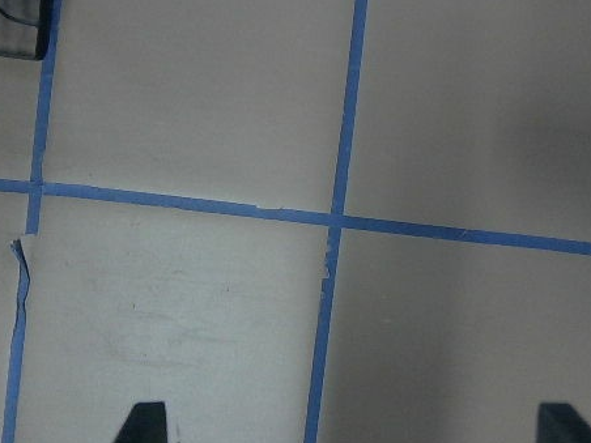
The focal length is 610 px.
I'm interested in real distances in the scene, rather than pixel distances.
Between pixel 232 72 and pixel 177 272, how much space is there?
0.538ft

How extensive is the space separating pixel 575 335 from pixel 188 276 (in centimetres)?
30.7

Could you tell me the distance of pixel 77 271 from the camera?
0.486 metres

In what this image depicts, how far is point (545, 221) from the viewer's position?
1.549 feet

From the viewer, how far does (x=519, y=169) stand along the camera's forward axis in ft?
1.544

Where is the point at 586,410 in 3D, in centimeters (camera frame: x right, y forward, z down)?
(22.8, 47.9, 14.9)

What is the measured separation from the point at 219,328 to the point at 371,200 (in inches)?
6.22

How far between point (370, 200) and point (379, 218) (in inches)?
0.63

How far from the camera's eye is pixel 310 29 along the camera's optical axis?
18.49 inches

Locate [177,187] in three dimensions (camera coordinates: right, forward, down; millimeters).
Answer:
(-94, 480, -27)

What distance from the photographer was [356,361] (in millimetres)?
483

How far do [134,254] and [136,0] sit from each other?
0.656 feet

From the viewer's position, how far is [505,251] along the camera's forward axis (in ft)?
1.556

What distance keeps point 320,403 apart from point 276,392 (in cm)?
3.6

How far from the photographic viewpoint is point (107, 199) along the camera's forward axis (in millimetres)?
482

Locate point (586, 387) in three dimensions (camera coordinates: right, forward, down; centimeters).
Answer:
(22.8, 47.8, 13.0)

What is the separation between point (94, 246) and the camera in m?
0.484

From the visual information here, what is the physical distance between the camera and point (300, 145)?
0.475 meters
